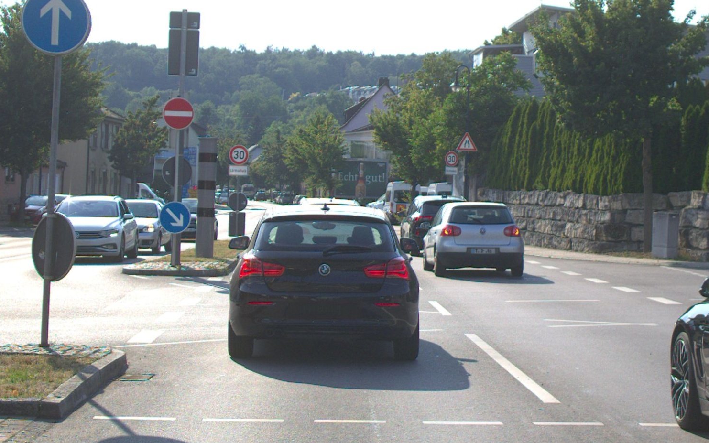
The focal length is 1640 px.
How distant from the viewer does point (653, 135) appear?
4742 centimetres

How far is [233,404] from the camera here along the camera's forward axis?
1193cm

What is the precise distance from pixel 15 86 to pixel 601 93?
36.6 metres

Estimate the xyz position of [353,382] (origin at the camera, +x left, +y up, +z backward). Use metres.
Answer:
(0.01, -1.31, -13.42)

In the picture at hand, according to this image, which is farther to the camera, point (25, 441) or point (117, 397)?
point (117, 397)

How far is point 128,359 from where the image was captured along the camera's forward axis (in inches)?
540

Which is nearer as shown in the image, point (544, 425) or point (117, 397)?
point (544, 425)

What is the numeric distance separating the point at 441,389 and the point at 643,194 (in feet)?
114

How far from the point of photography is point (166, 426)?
1055cm

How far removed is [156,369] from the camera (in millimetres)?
14104

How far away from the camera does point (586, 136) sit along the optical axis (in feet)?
175

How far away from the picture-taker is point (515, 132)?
64.4m

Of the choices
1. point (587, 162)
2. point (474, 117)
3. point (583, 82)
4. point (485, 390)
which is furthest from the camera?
point (474, 117)

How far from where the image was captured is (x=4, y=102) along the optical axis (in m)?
72.3

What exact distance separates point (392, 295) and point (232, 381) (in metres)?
1.64

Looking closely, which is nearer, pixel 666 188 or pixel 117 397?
pixel 117 397

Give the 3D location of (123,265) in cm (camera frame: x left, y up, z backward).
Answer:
(459, -87, -3248)

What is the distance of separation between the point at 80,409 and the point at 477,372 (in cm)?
429

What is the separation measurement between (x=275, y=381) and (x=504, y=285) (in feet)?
50.3

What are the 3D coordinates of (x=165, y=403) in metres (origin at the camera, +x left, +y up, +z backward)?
(1.36, -1.30, -11.78)

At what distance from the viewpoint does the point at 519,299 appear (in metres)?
24.7

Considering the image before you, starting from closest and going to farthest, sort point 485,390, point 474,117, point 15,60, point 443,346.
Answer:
point 485,390, point 443,346, point 474,117, point 15,60

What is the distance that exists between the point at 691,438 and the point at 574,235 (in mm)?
40983
